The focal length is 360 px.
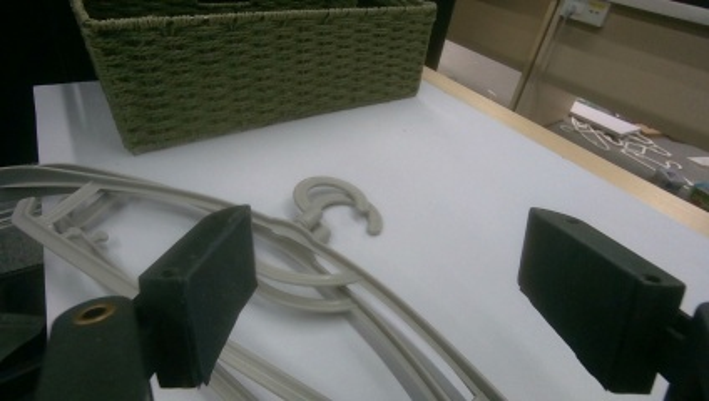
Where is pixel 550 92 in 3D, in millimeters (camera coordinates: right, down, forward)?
(1041, -569, 1908)

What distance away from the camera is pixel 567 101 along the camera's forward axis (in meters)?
2.094

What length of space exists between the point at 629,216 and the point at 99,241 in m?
0.466

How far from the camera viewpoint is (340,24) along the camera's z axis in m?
0.396

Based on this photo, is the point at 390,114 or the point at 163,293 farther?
the point at 390,114

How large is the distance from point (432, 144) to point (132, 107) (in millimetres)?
307

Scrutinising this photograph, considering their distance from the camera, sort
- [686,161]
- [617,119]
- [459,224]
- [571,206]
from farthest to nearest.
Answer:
1. [617,119]
2. [686,161]
3. [571,206]
4. [459,224]

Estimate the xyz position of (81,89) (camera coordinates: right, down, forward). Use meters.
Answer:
(-0.331, -0.135, 0.438)

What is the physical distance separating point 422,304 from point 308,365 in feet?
0.286

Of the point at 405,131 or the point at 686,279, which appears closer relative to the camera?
the point at 686,279

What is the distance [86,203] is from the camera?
28.5 centimetres

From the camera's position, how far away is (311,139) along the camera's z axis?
40.4cm

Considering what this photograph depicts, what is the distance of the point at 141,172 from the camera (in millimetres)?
330

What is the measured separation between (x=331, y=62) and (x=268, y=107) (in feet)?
0.296

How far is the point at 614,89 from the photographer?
1457mm

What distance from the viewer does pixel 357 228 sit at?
305 mm

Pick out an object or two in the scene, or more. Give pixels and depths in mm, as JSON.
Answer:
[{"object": "basket", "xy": [251, 67], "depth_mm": 366}]

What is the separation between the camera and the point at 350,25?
0.404 meters
